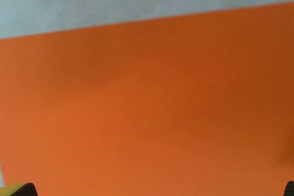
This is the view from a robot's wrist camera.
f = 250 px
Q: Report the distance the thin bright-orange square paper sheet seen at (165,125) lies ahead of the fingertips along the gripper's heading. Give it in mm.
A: approx. 33 mm
